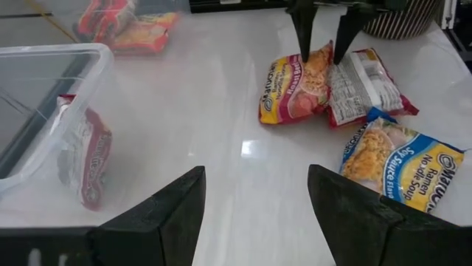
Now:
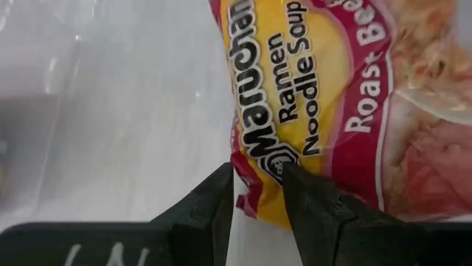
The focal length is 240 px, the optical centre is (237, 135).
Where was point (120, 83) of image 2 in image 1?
[165, 159]
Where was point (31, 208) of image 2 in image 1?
[113, 212]
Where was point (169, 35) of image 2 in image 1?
[191, 141]
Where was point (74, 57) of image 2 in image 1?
[143, 142]
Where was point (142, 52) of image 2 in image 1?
[178, 146]
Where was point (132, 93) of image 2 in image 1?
[170, 166]
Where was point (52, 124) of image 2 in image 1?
[128, 173]
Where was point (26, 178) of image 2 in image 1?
[112, 198]
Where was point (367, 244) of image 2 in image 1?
on the gripper
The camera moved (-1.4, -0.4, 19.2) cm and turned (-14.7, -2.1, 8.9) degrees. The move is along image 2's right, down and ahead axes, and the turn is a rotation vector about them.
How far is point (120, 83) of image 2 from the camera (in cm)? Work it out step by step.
Same point in image 1: (165, 159)
Lens distortion: small
Without the rotation = (165, 159) rotated by (14.7, 2.1, -8.9) degrees = (174, 108)
Parallax in x = 174 - 120 = 54 px
Pixels from centre = 174 - 237 = -63 px
Depth = (focal length · move right - pixels from centre · move ahead) / parallax = (240 · (-1.4) - (-63) · 19.2) / 54 = (-336 - (-1209.6)) / 54 = 873.6 / 54 = 16.2 cm
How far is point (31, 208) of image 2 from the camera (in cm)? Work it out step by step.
Same point in image 1: (113, 212)
Lens distortion: small
Without the rotation = (113, 212) rotated by (14.7, 2.1, -8.9) degrees = (138, 163)
Parallax in x = 138 - 31 = 107 px
Pixels from centre = 138 - 237 = -99 px
Depth = (focal length · move right - pixels from centre · move ahead) / parallax = (240 · (-1.4) - (-99) · 19.2) / 107 = (-336 - (-1900.8)) / 107 = 1564.8 / 107 = 14.6 cm
